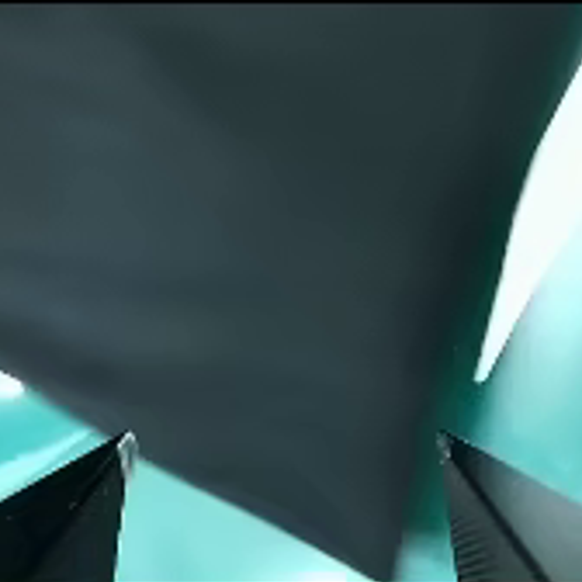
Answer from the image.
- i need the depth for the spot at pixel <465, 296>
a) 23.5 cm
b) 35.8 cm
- a
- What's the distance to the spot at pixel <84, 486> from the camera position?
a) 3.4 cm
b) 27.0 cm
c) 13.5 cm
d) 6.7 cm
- c
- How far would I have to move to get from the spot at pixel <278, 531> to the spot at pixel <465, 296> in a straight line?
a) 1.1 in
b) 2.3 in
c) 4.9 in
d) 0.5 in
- c
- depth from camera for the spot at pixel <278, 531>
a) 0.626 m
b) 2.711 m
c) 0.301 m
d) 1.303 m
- c
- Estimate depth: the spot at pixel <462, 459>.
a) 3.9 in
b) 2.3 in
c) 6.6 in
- c
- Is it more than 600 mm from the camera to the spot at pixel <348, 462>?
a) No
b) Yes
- a
